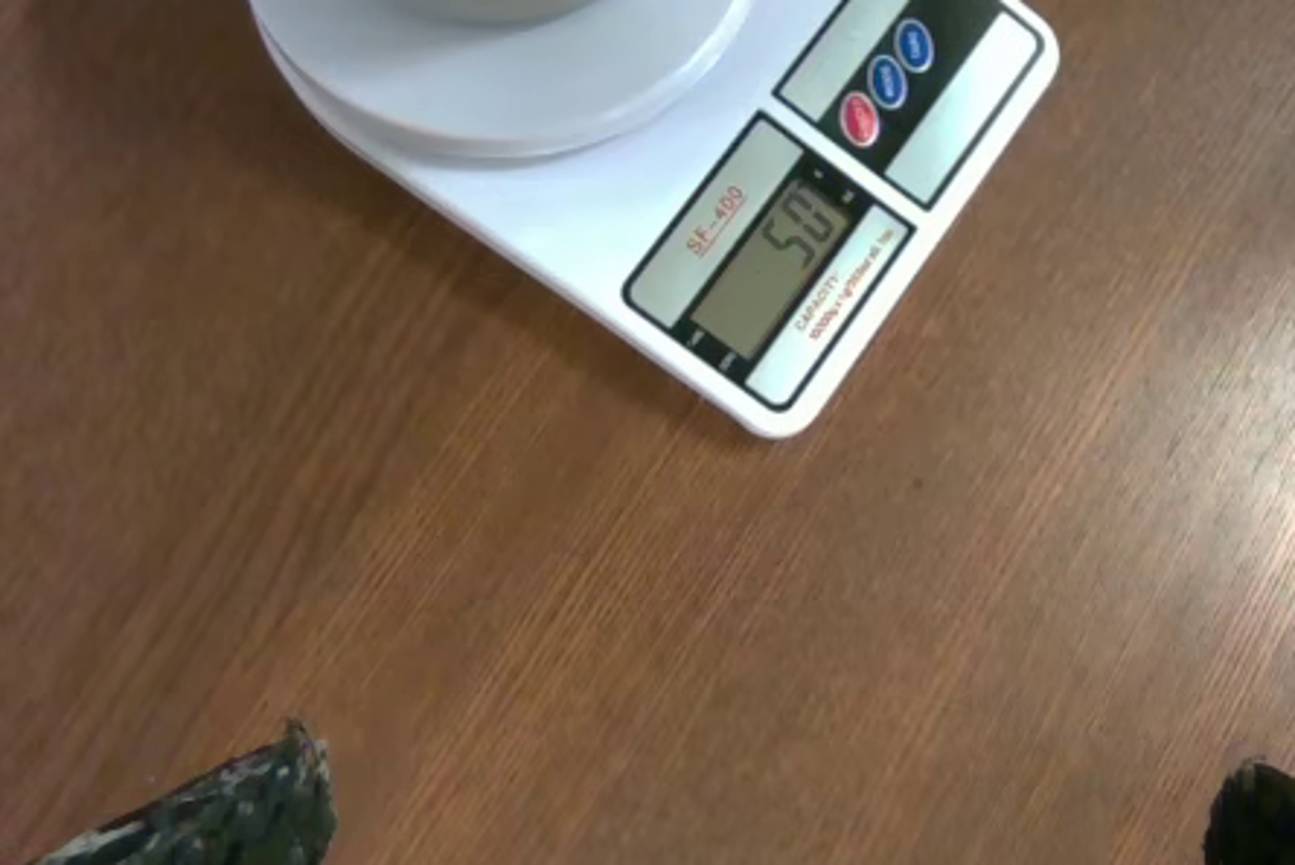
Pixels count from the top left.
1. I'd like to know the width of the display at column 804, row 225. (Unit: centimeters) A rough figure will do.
about 2 centimeters
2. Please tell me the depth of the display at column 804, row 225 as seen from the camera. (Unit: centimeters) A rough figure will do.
about 27 centimeters
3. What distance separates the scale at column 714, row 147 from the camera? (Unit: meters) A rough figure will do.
about 0.26 meters
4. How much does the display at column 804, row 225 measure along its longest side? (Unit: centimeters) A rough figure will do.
about 5 centimeters
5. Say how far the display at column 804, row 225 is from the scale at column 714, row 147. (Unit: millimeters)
about 33 millimeters
